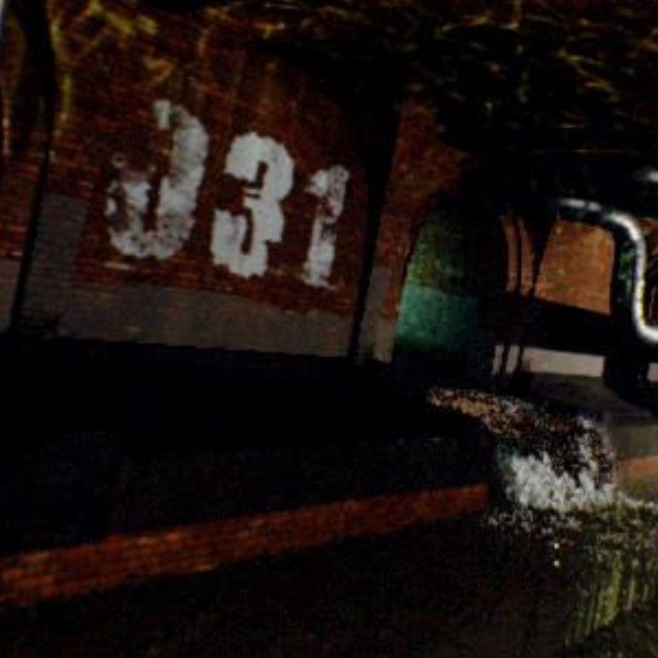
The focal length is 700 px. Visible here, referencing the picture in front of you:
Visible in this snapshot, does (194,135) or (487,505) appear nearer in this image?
(194,135)

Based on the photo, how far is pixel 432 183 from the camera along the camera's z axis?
11.3m

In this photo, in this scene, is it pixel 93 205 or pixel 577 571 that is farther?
pixel 577 571

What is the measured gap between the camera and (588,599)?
14099 mm

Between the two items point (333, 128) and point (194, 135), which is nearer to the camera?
point (194, 135)

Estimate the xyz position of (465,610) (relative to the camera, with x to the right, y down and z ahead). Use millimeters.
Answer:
(2175, 4287, 11011)

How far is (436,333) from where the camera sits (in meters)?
16.6

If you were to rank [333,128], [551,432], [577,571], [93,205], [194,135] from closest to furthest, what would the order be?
1. [93,205]
2. [194,135]
3. [333,128]
4. [551,432]
5. [577,571]

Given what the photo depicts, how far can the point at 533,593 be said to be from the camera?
1271 cm

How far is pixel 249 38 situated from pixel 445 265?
9.38m

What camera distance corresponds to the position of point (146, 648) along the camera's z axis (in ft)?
24.0

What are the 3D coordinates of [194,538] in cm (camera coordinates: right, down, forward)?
(-124, 202, 745)

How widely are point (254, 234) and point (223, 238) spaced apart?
19.2 inches

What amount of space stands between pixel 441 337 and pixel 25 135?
1067 centimetres

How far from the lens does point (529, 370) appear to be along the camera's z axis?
593 inches

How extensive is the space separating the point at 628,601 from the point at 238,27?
14562 mm

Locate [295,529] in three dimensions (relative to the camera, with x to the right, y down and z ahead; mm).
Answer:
(-296, 2222, 8336)

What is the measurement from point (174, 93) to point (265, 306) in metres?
3.12

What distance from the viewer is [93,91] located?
7830 millimetres

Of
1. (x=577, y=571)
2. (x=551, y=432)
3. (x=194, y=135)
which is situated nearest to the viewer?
(x=194, y=135)

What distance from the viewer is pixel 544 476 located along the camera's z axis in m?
12.5

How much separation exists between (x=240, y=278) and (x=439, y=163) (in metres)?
3.69

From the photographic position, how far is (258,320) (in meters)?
10.3
